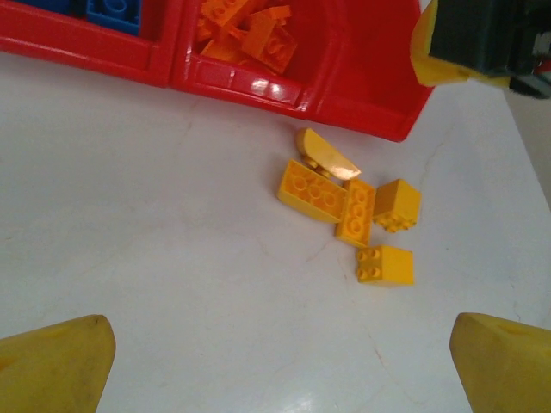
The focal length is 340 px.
I'm trying to tell which is farther from the camera, the point at x=442, y=239 or the point at x=294, y=387.
The point at x=442, y=239.

I'm trying to tell which is farther from the camera, the point at x=6, y=129 or the point at x=337, y=368.
The point at x=337, y=368.

I'm trying to tell which is farther from the camera, the point at x=34, y=188 or the point at x=201, y=48.
The point at x=201, y=48.

Please tell me the depth of the point at x=122, y=56 as seen from the camera. A rough figure will do.
0.22 metres.

Give an estimate of the distance between the point at x=337, y=368 and the point at x=442, y=239. A rough figure will do.
0.20 metres.

Now find how far the point at x=294, y=387 is from the point at x=6, y=129. A rough figure will do.
0.27 metres.

Please determine how far apart the point at x=201, y=48 and the point at x=122, y=56 are. A rough figure will do.
0.07 metres.

